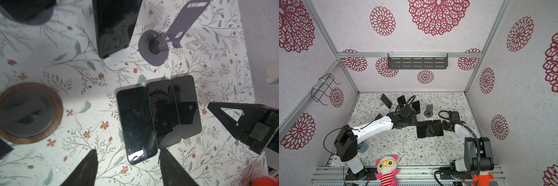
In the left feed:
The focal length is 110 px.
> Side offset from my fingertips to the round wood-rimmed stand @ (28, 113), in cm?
I'd say 14.0 centimetres left.
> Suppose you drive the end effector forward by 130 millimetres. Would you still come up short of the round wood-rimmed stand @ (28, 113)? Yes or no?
no
